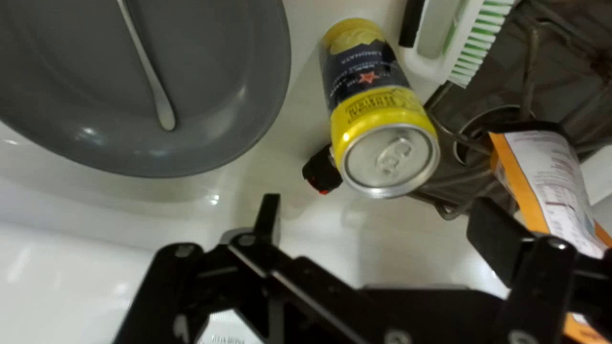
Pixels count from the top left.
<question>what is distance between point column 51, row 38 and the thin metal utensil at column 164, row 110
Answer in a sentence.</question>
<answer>It's about 8.3 centimeters.</answer>
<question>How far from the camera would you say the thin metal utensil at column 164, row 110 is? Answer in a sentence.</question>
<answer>I'd say 28.2 centimeters.</answer>
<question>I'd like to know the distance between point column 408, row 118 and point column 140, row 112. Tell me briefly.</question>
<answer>Best guess: 21.3 centimeters.</answer>
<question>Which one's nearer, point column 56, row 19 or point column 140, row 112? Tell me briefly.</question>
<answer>Point column 56, row 19, I think.</answer>
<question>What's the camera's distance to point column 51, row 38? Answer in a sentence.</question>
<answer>It's roughly 23.4 centimeters from the lens.</answer>
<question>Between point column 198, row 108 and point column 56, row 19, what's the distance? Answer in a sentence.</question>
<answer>They're about 10.3 centimeters apart.</answer>
